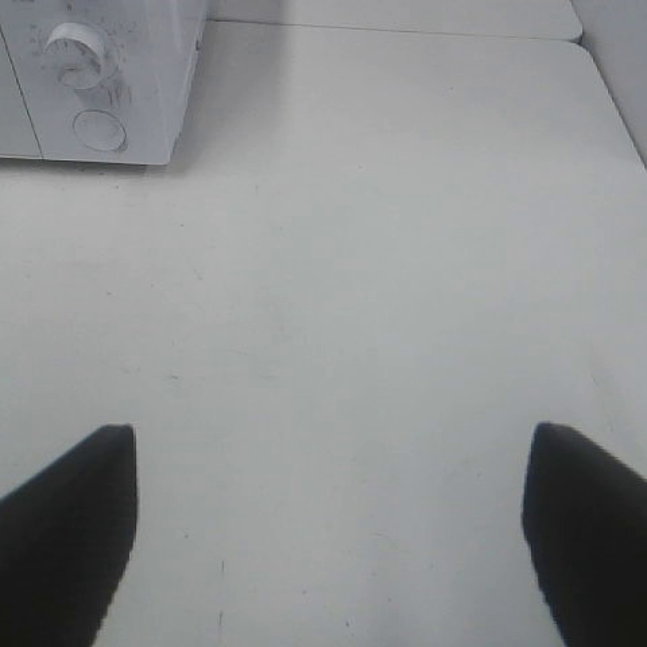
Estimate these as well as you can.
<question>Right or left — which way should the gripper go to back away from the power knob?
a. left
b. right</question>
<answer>b. right</answer>
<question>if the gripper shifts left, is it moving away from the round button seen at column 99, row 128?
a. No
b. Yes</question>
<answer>a. No</answer>
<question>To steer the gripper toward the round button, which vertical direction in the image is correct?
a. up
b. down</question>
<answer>a. up</answer>
